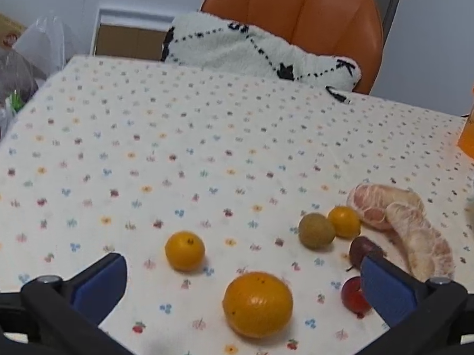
In camera coordinates, the smaller orange @ x=185, y=250 has a depth of 9.1 inches.
The smaller orange @ x=185, y=250 measures 1.0 inches across.
In camera coordinates, the bench @ x=144, y=150 has a depth of 13.5 inches.
Looking through the camera, the orange chair @ x=294, y=10 is about 38.3 inches away.
